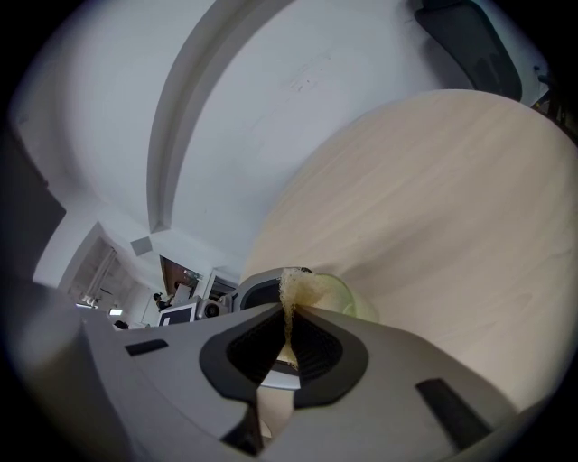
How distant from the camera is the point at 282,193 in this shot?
697 mm

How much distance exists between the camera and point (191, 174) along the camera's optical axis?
72.0 cm

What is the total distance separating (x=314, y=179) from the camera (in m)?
0.473

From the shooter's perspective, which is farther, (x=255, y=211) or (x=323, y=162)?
(x=255, y=211)

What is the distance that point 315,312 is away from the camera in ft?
0.291

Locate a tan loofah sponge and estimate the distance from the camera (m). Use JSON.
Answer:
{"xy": [293, 288], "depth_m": 0.104}

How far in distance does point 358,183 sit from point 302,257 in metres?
0.217

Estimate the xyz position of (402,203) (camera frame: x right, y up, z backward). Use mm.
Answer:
(184, 49, -185)

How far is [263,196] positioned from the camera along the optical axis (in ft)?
2.727

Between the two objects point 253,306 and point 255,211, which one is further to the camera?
point 255,211

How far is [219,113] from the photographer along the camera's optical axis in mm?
483

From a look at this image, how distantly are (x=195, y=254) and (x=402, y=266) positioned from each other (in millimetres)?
1575

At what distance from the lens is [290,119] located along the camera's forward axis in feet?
1.723

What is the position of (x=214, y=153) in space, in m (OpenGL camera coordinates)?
(-0.416, 0.441, -0.637)

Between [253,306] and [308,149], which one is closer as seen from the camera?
[253,306]

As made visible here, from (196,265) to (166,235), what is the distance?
448mm

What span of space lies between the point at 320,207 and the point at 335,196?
5.1cm

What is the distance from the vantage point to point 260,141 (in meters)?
0.601
